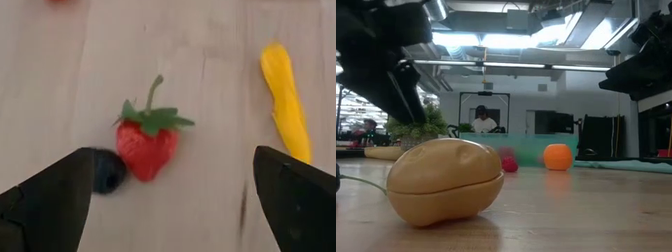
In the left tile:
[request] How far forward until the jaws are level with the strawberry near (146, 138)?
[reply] around 41mm
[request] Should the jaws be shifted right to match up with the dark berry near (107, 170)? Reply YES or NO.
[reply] NO
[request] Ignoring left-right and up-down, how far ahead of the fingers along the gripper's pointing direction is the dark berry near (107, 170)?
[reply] around 43mm
